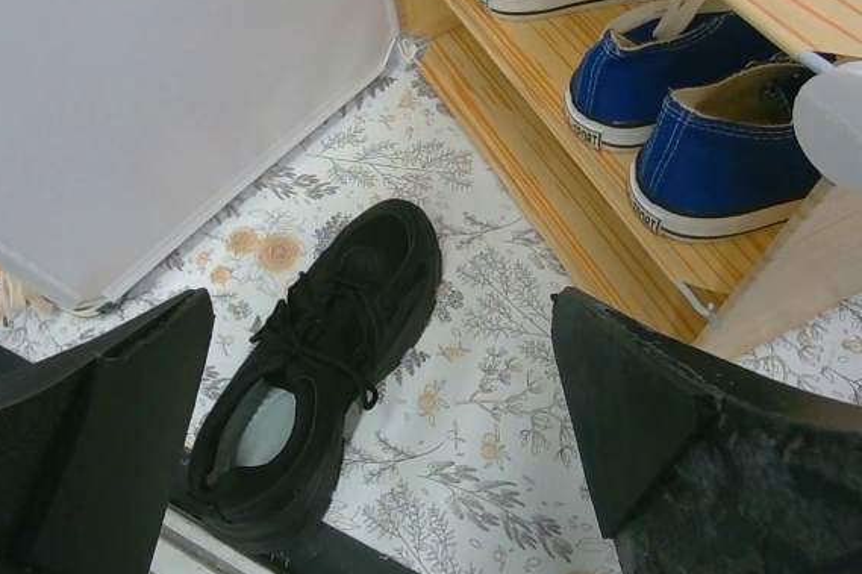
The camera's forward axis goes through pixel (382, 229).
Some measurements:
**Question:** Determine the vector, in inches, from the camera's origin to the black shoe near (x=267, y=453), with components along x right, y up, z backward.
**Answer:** [-3.1, -6.0, -15.9]

